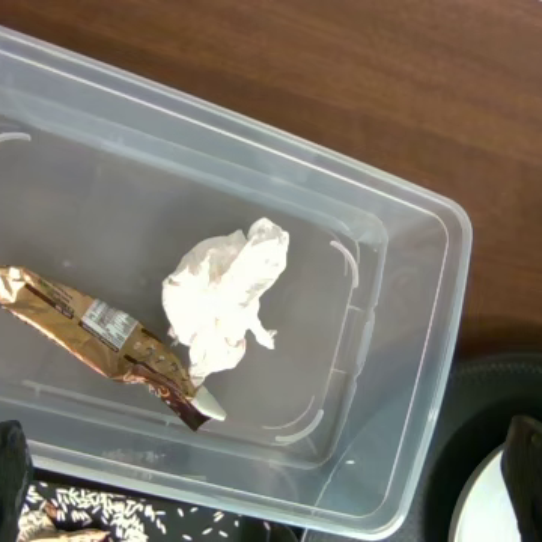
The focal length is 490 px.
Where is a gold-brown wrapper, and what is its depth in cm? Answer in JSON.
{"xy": [97, 331], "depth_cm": 29.9}
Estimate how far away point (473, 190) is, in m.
0.398
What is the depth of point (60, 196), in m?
0.325
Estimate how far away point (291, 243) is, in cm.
35.7
